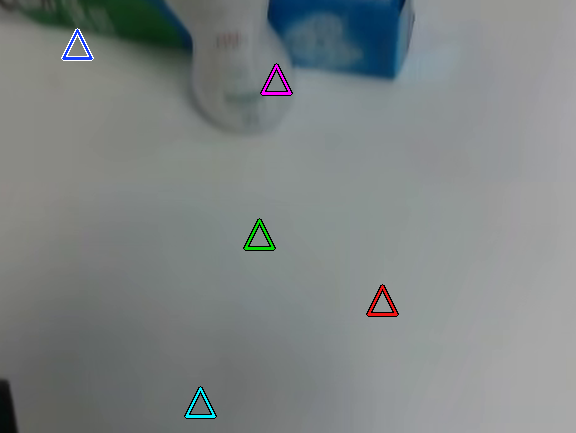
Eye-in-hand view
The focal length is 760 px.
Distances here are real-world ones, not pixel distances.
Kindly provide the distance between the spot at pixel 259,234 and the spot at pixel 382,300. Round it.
around 7cm
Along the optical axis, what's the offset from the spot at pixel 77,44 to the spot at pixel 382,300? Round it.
around -9cm
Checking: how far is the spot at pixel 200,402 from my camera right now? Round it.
around 35cm
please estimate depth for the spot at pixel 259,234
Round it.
around 39cm
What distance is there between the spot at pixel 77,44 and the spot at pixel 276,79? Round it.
around 13cm
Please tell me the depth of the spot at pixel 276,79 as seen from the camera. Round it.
around 39cm
